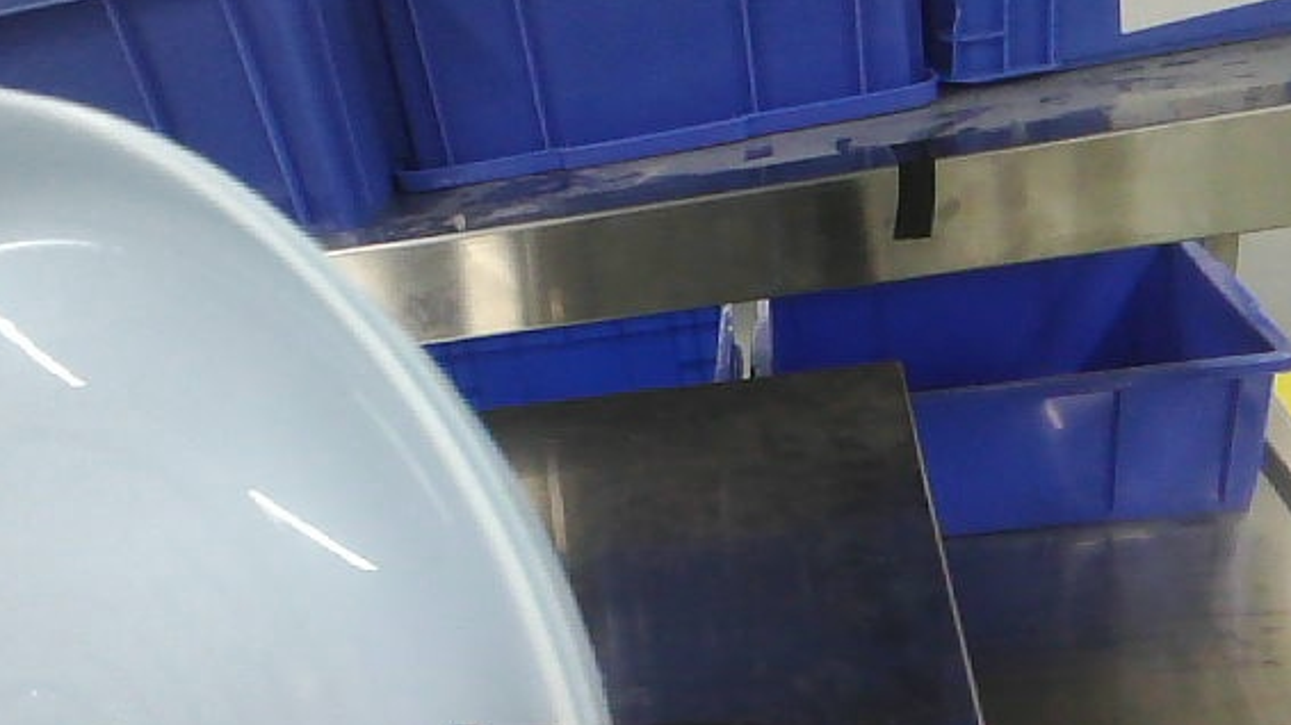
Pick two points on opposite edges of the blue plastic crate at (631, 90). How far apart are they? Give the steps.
True size ≈ 32.9 cm
Opposite edges: (402, 90), (934, 90)
Size in pixels = 934 - 402 = 532 px
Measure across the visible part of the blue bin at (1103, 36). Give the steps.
True size ≈ 18.5 cm
Opposite edges: (929, 36), (1253, 36)
Size in pixels = 1253 - 929 = 324 px
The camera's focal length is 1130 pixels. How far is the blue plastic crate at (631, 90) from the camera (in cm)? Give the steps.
Depth = focal length × true size / size in pixels = 1130 × 32.9 / 532 = 69.9 cm
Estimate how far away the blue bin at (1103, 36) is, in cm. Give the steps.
Depth = focal length × true size / size in pixels = 1130 × 18.5 / 324 = 64.5 cm
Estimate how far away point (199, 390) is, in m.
0.148
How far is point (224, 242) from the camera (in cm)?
13.2
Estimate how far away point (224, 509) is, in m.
0.155
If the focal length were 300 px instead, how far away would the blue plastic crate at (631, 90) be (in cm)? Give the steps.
Depth = focal length × true size / size in pixels = 300 × 32.9 / 532 = 18.6 cm
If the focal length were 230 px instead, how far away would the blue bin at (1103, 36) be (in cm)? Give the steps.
Depth = focal length × true size / size in pixels = 230 × 18.5 / 324 = 13.1 cm
